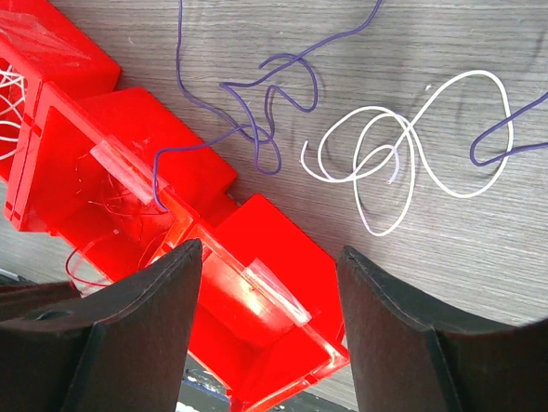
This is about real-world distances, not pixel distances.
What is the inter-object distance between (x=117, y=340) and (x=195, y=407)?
1.417 ft

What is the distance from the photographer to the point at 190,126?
27.6 centimetres

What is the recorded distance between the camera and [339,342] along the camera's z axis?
0.688ft

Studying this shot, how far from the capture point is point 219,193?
25.6cm

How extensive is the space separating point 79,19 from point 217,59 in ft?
0.405

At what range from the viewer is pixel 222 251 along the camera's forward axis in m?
0.205

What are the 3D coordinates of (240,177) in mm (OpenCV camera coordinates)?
(-26, -22, 277)

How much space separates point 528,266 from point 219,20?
247 millimetres

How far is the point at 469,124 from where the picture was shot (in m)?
0.201

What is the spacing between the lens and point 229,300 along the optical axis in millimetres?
337

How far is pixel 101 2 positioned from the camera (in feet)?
0.861

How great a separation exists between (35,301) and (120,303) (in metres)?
0.189

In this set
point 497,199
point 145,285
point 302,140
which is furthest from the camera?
point 302,140

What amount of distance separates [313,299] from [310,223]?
0.065 metres

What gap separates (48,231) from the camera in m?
0.318

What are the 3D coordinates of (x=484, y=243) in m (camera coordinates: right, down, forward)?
(0.131, 0.023, 0.225)

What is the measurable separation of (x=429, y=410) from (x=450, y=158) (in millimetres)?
177

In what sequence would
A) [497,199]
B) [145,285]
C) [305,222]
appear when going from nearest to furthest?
[145,285], [497,199], [305,222]

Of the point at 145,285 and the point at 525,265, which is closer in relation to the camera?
the point at 145,285

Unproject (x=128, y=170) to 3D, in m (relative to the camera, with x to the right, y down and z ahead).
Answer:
(-0.083, -0.020, 0.207)

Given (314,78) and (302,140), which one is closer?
(314,78)

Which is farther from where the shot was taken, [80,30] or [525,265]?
[80,30]

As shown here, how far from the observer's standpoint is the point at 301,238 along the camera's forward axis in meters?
0.260
